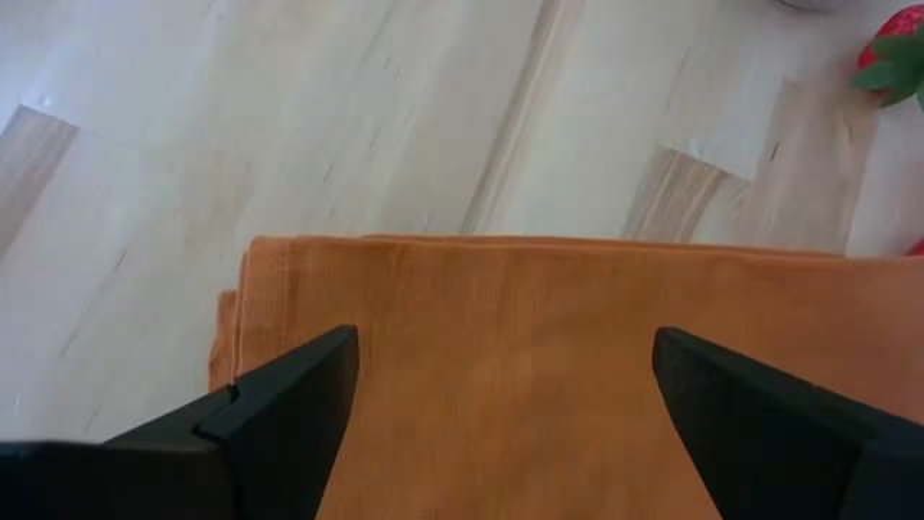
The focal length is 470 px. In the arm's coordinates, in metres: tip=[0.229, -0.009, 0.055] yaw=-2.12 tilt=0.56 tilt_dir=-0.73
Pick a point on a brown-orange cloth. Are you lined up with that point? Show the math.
Brown-orange cloth: at (511, 426)
Spot straight below the gripper: (480, 350)
Error right in the image ≈ 0.011 m
Error up in the image ≈ -0.026 m
Image right, in the arm's axes = (cos(yaw), sin(yaw)) = (cos(-2.12), sin(-2.12)) = (-0.522, -0.853)
Image up, in the arm's axes = (-sin(yaw), cos(yaw)) = (0.853, -0.522)
Move = error right × image right + error up × image up = 0.011 × (-0.522, -0.853) + (-0.026) × (0.853, -0.522) = (-0.028, 0.004) m
Goal = tip + move = (0.229, -0.009) + (-0.028, 0.004) = (0.201, -0.005) m
Length of the move = √((-0.028)² + 0.004²) = 0.028 m
Lined up (within 0.02 m)? 0.028 ≥ 0.02, so no
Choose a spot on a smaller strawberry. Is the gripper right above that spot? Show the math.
Smaller strawberry: at (890, 59)
Spot straight below the gripper: (480, 350)
Error right in the image ≈ 0.157 m
Error up in the image ≈ 0.109 m
Image right, in the arm's axes = (cos(yaw), sin(yaw)) = (cos(-2.12), sin(-2.12)) = (-0.522, -0.853)
Image up, in the arm's axes = (-sin(yaw), cos(yaw)) = (0.853, -0.522)
Move = error right × image right + error up × image up = 0.157 × (-0.522, -0.853) + 0.109 × (0.853, -0.522) = (0.011, -0.191) m
Goal = tip + move = (0.229, -0.009) + (0.011, -0.191) = (0.240, -0.200) m
Length of the move = √(0.011² + (-0.191)²) = 0.191 m
Lined up (within 0.02 m)? 0.191 ≥ 0.02, so no
